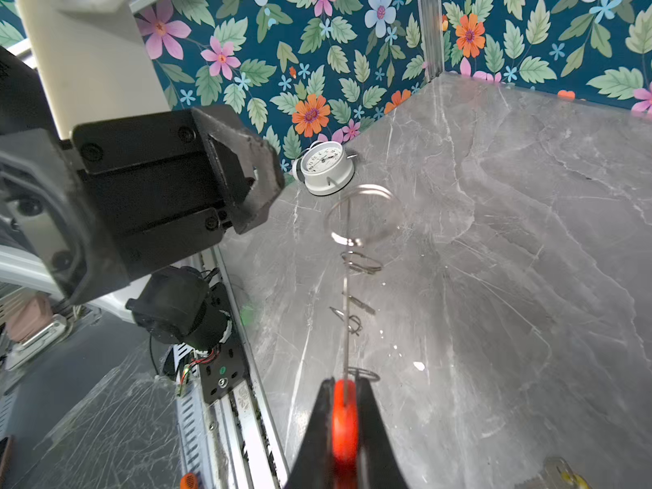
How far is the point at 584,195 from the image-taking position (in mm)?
369

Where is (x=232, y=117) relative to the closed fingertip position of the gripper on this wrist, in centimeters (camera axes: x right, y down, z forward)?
(-4.9, -10.4, 3.5)

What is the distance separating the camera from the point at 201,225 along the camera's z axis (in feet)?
0.512

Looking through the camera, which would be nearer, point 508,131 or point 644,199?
point 644,199

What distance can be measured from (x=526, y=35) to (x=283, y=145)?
0.562 metres

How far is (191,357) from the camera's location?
461mm

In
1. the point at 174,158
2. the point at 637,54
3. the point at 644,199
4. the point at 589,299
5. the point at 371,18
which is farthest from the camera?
the point at 371,18

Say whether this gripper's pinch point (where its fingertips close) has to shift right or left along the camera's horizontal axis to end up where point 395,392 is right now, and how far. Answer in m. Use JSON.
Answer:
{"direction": "right", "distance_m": 0.079}

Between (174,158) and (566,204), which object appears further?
(566,204)

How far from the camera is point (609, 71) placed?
0.432 metres

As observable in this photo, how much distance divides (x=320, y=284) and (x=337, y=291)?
0.034 meters

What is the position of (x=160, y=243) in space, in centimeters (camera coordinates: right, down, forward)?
(-8.3, -0.1, 14.6)

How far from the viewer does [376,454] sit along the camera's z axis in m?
0.064

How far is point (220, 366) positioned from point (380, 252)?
0.981 feet

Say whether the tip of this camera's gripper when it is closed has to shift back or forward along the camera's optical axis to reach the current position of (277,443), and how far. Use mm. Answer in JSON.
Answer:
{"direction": "back", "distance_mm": 20}

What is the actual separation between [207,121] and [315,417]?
126 millimetres

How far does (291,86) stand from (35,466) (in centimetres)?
78.0

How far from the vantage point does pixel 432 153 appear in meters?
0.541

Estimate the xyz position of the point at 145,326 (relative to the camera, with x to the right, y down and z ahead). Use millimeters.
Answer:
(-231, 98, 373)

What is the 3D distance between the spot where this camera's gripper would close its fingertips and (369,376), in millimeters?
280

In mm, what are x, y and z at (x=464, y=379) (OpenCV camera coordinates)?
(158, 143, 306)

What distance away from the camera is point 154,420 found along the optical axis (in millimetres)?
431

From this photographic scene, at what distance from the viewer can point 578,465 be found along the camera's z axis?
0.236 metres

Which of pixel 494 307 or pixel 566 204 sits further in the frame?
pixel 566 204

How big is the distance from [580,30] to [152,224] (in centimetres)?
69.3

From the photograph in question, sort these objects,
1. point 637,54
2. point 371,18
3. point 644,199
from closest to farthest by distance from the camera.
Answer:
point 644,199, point 637,54, point 371,18

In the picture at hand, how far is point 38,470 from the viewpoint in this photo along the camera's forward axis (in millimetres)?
462
